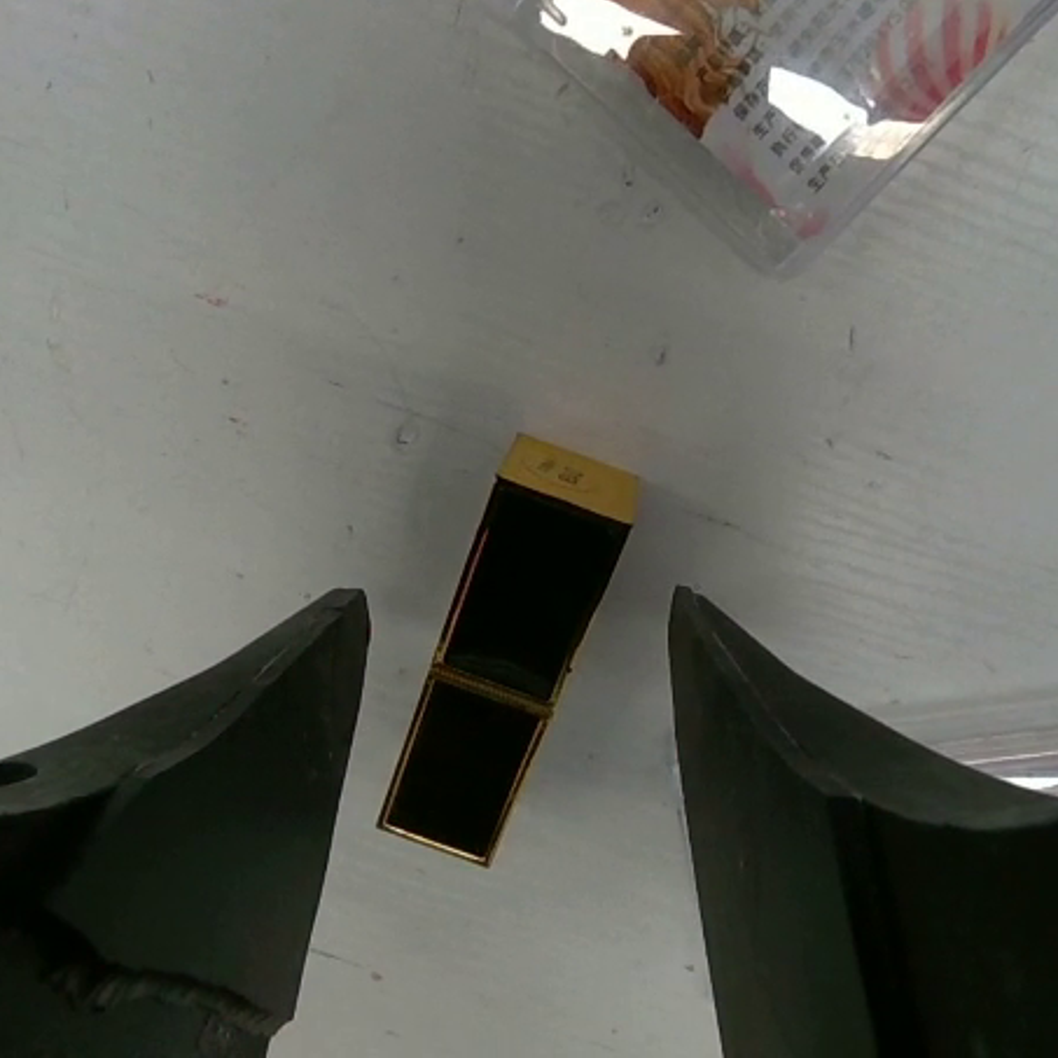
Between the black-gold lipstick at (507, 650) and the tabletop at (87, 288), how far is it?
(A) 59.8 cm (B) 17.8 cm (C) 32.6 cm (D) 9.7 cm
D
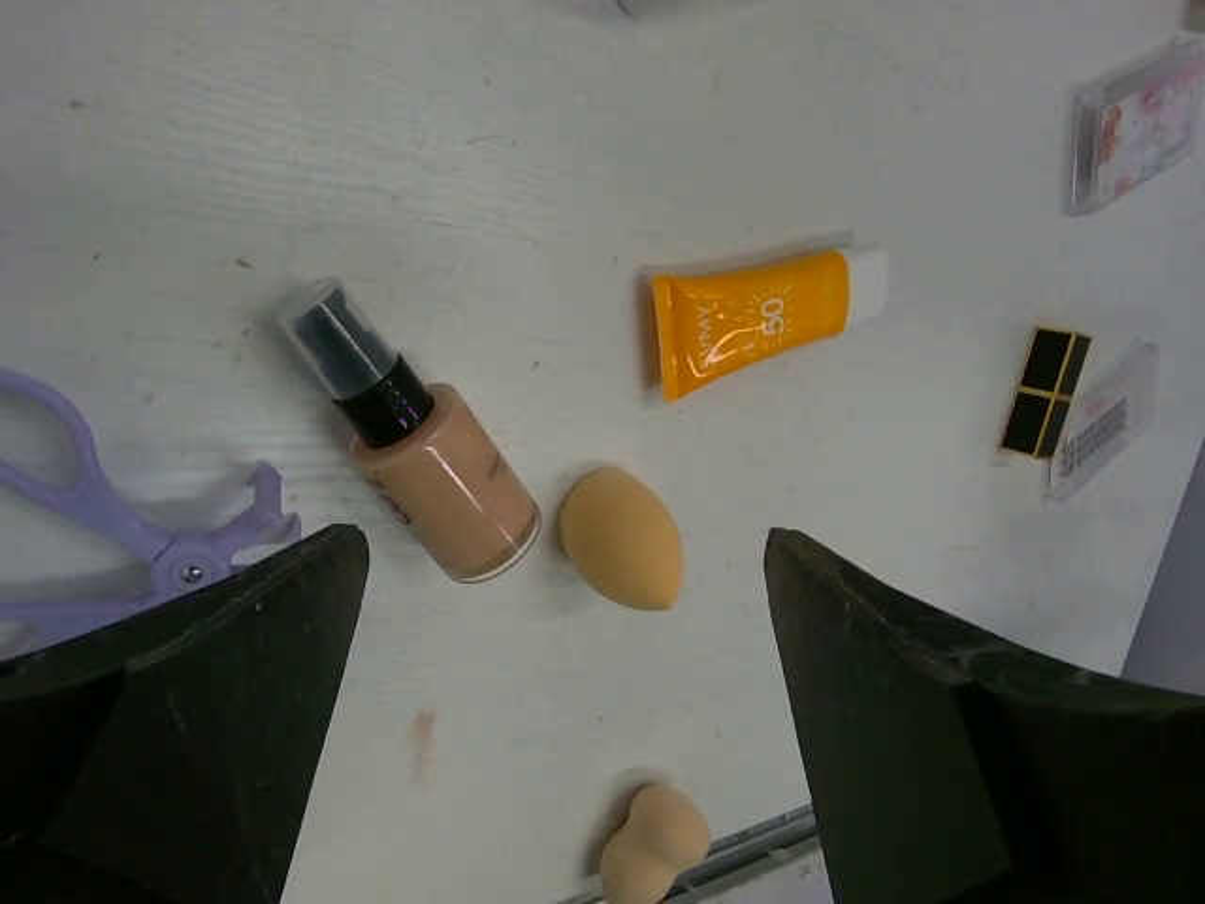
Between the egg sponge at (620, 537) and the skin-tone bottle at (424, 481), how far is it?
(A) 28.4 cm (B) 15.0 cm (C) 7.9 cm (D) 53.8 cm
C
